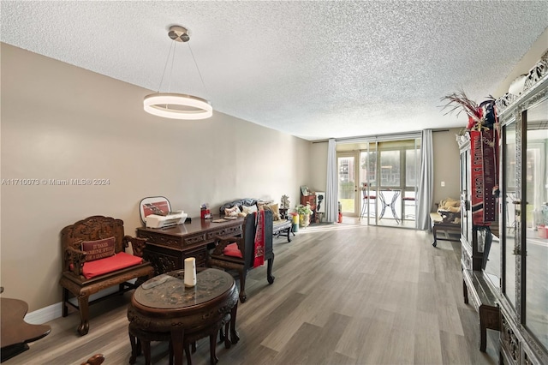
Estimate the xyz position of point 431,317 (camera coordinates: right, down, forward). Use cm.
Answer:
(164, 141, 250)

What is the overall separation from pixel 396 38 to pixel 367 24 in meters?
0.40

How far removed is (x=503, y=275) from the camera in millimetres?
1806

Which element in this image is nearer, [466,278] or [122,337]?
[122,337]

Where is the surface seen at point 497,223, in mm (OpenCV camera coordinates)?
(2091, 381, 2240)

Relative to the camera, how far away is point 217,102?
13.1ft

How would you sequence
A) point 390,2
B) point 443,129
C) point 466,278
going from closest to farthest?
point 390,2
point 466,278
point 443,129

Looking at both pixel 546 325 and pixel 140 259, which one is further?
pixel 140 259

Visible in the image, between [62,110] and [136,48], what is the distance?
112cm

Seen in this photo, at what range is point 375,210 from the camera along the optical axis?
7.16 meters

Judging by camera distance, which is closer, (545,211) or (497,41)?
(545,211)

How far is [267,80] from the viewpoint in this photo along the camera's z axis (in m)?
3.09

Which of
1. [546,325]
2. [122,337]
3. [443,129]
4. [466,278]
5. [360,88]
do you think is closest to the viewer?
[546,325]

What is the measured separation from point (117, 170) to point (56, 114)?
2.73 ft

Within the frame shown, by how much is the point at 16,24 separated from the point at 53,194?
1.56 meters

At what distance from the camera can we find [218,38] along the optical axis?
85.0 inches

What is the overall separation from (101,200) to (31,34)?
1718 mm

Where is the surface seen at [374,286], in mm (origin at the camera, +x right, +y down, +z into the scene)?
(1360, 1406, 3230)

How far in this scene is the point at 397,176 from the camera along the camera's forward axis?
704 centimetres

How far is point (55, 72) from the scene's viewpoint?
2553 mm

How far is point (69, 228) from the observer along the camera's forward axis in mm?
2609

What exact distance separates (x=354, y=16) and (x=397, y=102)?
101 inches

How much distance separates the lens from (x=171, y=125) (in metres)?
3.71
